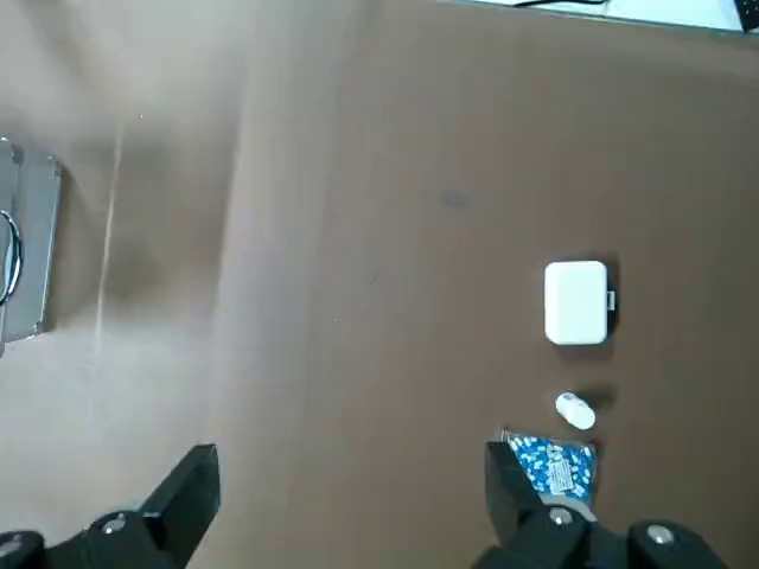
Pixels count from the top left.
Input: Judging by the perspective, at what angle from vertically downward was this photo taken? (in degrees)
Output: 3°.
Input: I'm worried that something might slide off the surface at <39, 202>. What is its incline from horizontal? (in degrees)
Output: 87°.
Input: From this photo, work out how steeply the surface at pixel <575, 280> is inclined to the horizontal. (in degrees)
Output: 3°.
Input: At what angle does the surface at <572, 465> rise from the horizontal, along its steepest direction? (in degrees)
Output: 3°.
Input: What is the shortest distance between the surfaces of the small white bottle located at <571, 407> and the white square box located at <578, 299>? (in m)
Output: 0.069 meters.
